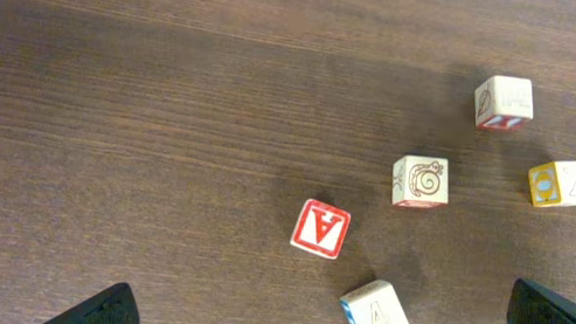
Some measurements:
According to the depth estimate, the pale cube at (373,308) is 235 millimetres from the camera.
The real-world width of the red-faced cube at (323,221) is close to 30 millimetres.
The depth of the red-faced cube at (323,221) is 243 millimetres.
